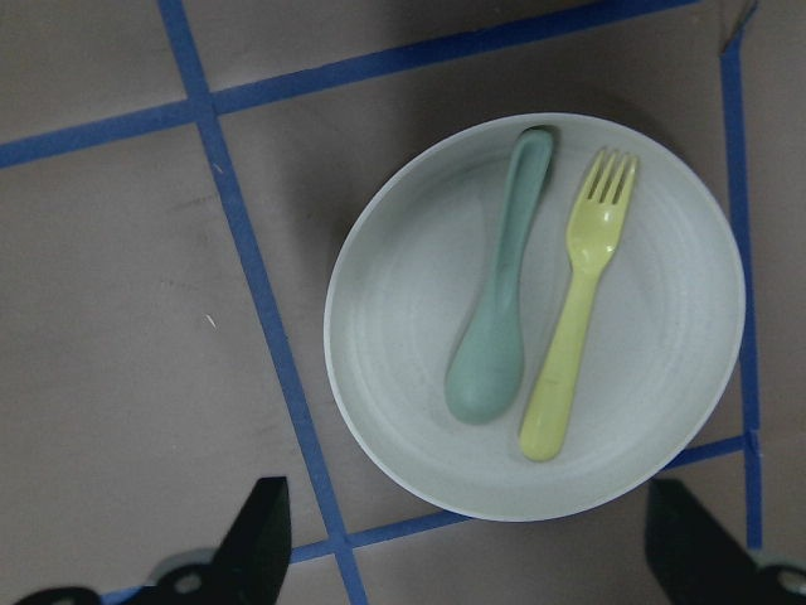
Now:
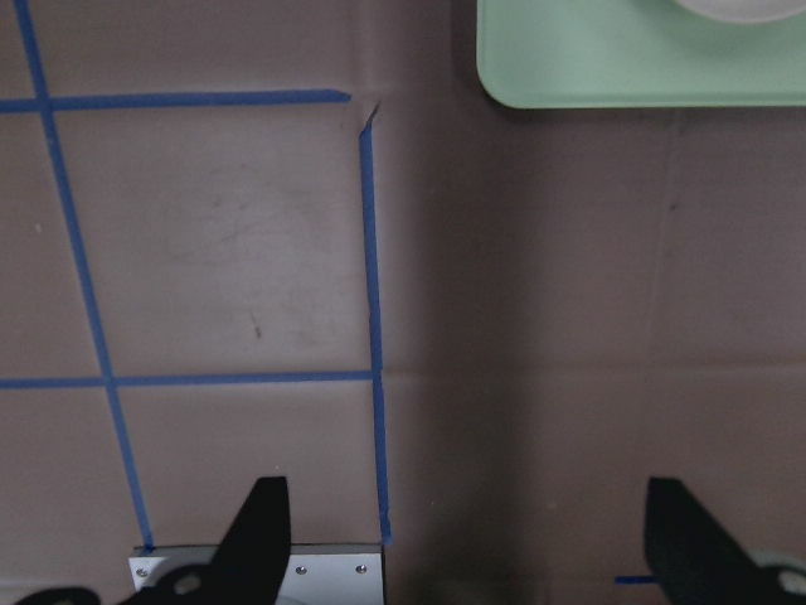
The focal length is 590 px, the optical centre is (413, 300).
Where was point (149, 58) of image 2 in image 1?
out of view
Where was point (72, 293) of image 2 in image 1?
[276, 415]
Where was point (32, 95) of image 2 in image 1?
[179, 97]
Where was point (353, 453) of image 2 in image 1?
hidden
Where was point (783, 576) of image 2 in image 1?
on the gripper
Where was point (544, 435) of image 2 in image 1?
out of view
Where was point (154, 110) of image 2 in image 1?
[390, 81]
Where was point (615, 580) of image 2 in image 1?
out of view
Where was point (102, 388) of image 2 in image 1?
[334, 550]
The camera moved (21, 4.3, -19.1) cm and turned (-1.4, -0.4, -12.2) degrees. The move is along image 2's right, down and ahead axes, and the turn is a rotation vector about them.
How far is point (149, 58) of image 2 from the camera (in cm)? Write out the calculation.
In image 1: out of view, so can't triangulate
Depth by eye: about 43.4 cm
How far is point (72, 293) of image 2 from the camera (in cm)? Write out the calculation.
In image 1: (276, 415)
Lens distortion: small
Without the rotation = (276, 415) rotated by (1.4, 0.4, 12.2) degrees = (261, 369)
Shift in x = 261 - 72 = 189 px
Pixels from centre = 261 - 413 = -152 px
Depth = (focal length * move right - pixels from centre * move ahead) / shift = (590 * 21 - (-152) * (-19.1)) / 189 = (12390 - 2903.2) / 189 = 9486.8 / 189 = 50.2 cm
